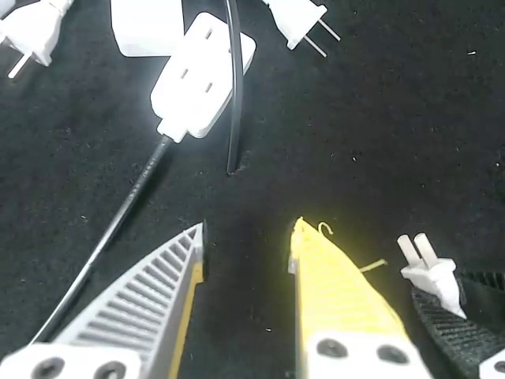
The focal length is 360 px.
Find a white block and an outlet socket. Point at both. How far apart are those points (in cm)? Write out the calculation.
White block: pixel (146, 28), depth ≈ 15.1 cm
Outlet socket: pixel (190, 86), depth ≈ 15.0 cm
Offset in the image plane ≈ 3.1 cm
Depth offset = 15.1 − 15.0 = 0.1 cm
Total distance = √(offset in the image plane² + depth offset²) = √(3.1² + 0.1²) = 3.1 cm
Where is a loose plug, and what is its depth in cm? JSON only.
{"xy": [36, 28], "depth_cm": 15.1}
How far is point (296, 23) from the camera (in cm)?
17.1
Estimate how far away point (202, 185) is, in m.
0.165
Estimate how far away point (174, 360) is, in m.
0.086
